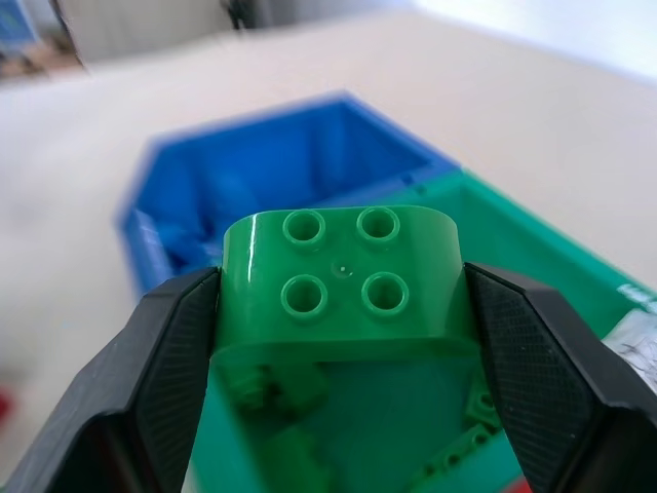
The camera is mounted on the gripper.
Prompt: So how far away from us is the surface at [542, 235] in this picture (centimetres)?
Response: 17.2 centimetres.

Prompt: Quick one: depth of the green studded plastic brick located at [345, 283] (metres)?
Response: 0.085 metres.

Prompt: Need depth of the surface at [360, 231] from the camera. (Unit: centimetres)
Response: 8.8 centimetres.

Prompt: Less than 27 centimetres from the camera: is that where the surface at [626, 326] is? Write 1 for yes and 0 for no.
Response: 1

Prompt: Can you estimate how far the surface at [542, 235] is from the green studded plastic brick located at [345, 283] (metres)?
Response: 0.125 metres.

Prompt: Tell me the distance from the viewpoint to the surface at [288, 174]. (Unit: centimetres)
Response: 29.4 centimetres.

